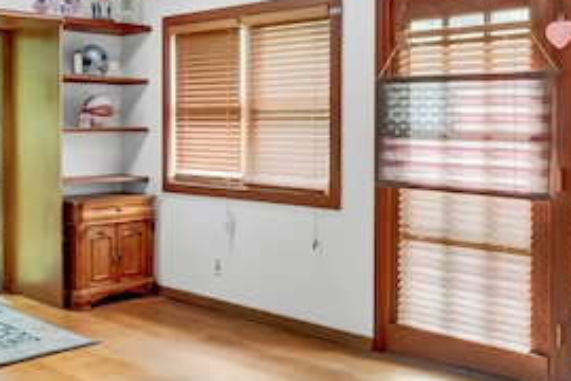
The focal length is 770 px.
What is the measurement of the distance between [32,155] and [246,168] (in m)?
1.70

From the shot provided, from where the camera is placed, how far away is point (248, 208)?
5550mm

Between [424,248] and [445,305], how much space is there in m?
0.35

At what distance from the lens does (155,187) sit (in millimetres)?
6216

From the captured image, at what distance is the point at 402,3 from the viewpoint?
472cm

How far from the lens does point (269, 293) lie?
5.42m

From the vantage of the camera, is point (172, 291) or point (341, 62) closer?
point (341, 62)

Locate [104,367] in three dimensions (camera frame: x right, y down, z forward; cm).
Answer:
(-105, 103, 435)

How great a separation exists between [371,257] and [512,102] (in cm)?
127

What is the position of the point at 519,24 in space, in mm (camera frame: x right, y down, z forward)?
(1217, -877, 4246)

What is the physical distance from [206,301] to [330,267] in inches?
48.0

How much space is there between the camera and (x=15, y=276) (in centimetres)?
609

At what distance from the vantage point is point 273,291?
5.40 metres

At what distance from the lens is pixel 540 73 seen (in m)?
4.14

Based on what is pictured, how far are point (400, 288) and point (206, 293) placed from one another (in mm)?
1666

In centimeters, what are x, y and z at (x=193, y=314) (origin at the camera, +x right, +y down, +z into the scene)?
(-69, 92, 564)

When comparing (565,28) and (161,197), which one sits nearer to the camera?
(565,28)

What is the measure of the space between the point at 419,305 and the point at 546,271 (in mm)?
810

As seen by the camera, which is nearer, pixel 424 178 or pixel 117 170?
pixel 424 178

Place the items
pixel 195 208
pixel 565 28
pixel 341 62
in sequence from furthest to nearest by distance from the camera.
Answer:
pixel 195 208, pixel 341 62, pixel 565 28

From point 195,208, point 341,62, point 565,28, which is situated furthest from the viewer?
point 195,208

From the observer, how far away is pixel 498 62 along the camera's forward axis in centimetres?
433

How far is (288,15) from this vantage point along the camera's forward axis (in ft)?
17.2
